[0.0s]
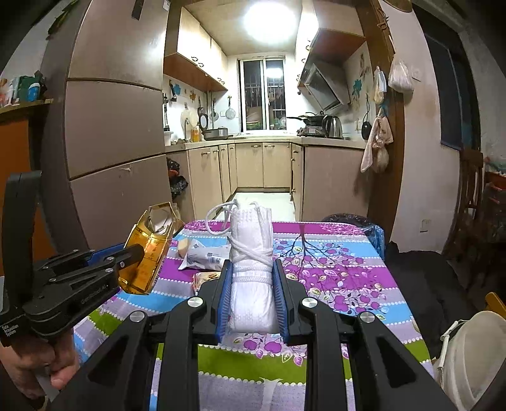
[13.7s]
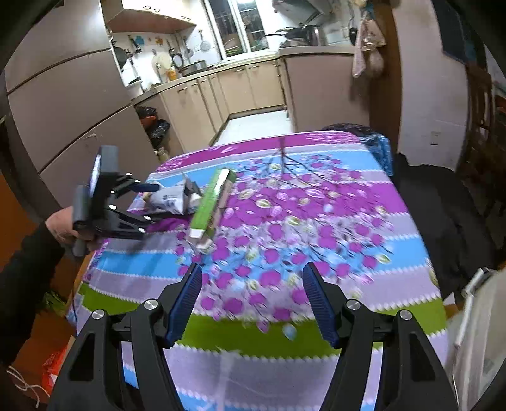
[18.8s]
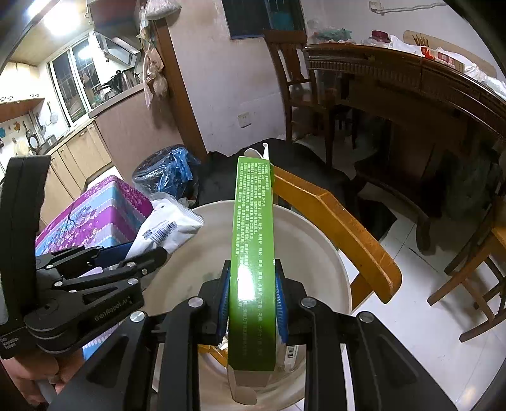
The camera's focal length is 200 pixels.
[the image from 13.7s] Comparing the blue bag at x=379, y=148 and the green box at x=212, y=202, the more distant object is the blue bag.
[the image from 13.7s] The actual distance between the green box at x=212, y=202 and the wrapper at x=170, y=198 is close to 8.2 cm.
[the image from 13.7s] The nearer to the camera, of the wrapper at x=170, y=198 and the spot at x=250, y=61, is the wrapper at x=170, y=198.
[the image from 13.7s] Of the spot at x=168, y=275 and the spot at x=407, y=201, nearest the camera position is the spot at x=168, y=275.
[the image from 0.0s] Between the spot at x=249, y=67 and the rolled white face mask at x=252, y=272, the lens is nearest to the rolled white face mask at x=252, y=272.
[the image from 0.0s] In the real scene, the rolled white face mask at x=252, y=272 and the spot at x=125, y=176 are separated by 76.5 cm, point to point.
